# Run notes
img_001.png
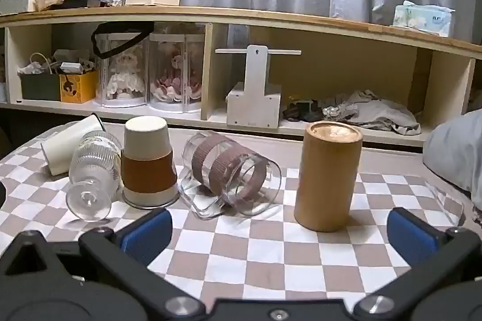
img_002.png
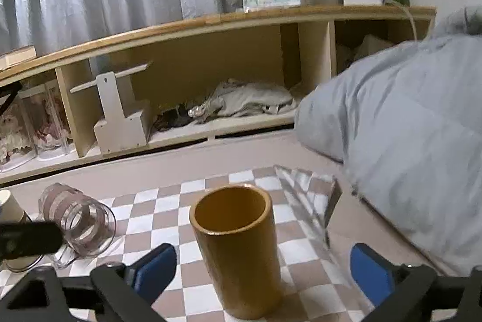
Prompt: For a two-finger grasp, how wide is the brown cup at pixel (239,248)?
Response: roughly 6.4 centimeters

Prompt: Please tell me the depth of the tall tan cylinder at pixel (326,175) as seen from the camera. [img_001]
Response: It's 36.9 centimeters away.

